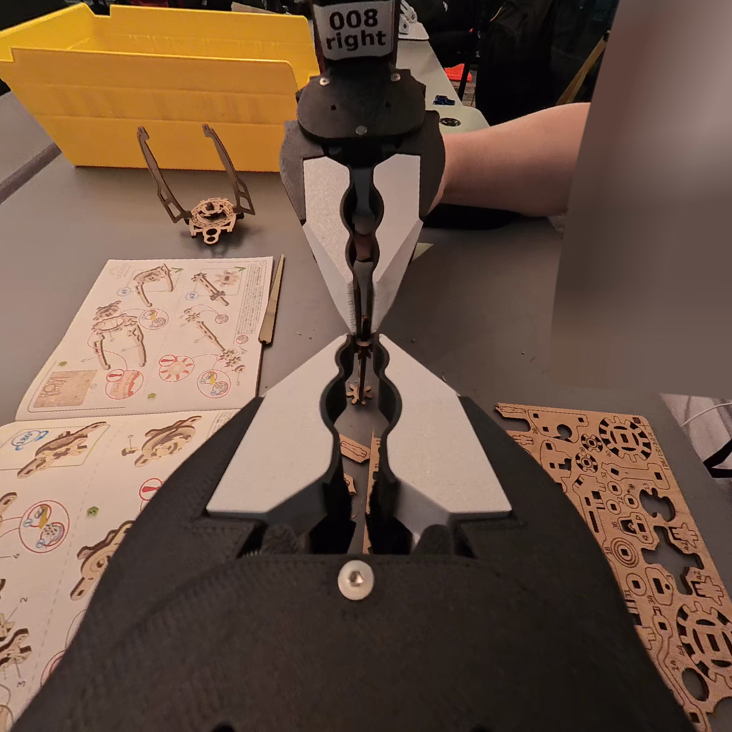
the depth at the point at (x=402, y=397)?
9.5 centimetres
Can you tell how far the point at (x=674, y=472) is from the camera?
18.8 centimetres
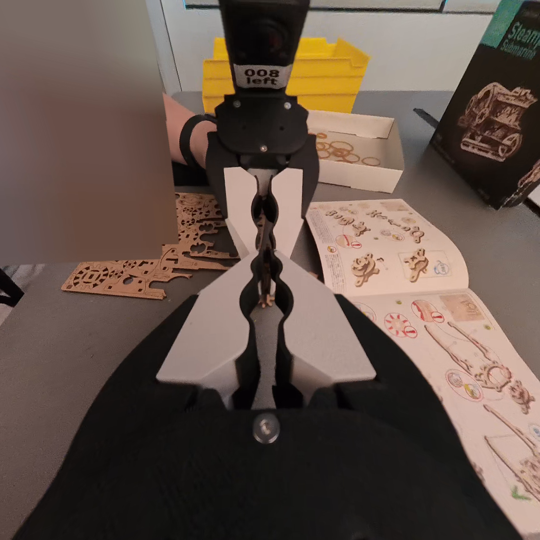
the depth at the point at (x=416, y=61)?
222.3 centimetres
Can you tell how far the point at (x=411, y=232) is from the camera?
24.7 centimetres
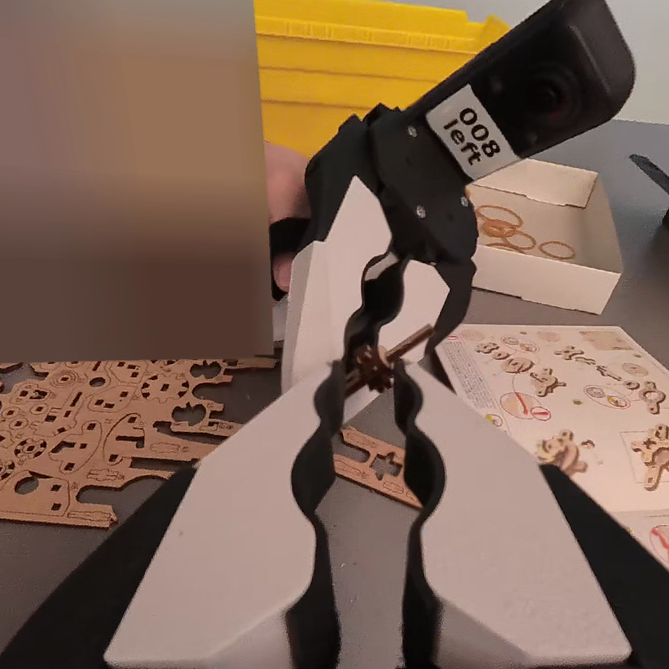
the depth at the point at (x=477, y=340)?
32.1 centimetres
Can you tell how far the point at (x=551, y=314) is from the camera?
35.7 centimetres
